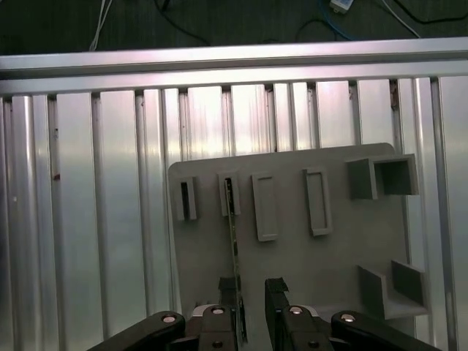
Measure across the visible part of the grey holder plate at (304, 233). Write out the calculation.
Real span: about 20.6 cm
Edge pixels: (177, 259), (404, 238)
Span in pixels = sqrt((404 - 177)^2 + (259 - 238)^2) = 228 px
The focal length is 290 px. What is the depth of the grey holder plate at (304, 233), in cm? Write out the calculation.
Distance from the camera = focal length * real span / span in pixels = 290 * 20.6 / 228 = 26.2 cm
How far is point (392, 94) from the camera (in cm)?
27.7
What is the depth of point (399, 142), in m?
0.275
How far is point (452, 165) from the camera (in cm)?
27.3
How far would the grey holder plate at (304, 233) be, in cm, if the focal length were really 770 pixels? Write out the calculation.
Distance from the camera = focal length * real span / span in pixels = 770 * 20.6 / 228 = 69.6 cm
